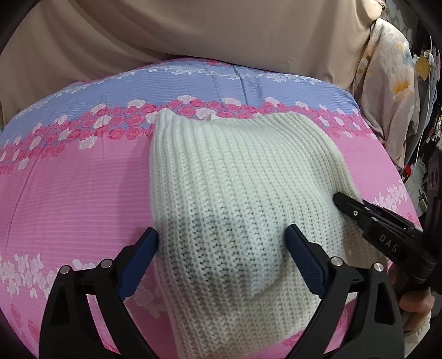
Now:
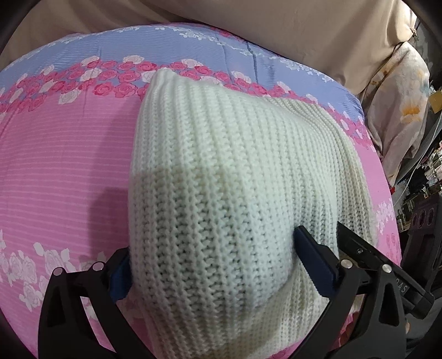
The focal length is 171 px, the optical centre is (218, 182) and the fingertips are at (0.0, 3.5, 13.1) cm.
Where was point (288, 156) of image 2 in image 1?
[270, 170]
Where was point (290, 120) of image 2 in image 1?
[268, 142]
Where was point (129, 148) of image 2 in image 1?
[146, 179]
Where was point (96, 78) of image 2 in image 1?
[108, 125]
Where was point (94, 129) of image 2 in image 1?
[115, 168]
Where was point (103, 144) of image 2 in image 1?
[125, 178]
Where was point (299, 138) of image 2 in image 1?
[279, 156]
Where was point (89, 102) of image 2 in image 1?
[106, 146]
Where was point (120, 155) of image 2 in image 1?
[139, 186]
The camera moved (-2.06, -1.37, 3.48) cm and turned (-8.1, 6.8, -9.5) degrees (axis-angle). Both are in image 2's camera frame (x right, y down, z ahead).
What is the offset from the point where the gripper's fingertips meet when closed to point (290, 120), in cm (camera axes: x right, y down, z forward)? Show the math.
In image 1: (268, 142)
Lens distortion: too large to triangulate
Depth: about 13.0 cm
Right of the camera: about 6.2 cm
Down from the camera: about -5.3 cm
From the fingertips = (right, down, depth) - fingertips = (6.2, -5.3, 13.0) - (0.0, 3.5, 13.1) = (6.2, -8.8, -0.1) cm
Between the fingers? no
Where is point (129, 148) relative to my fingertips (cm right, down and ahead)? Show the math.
In image 1: (146, 179)
Lens distortion: too large to triangulate
Depth: about 14.7 cm
Right of the camera: about -8.6 cm
Down from the camera: about -3.2 cm
From the fingertips = (right, down, depth) - fingertips = (-8.6, -3.2, 14.7) - (0.0, 3.5, 13.1) = (-8.6, -6.7, 1.6) cm
Between the fingers? no
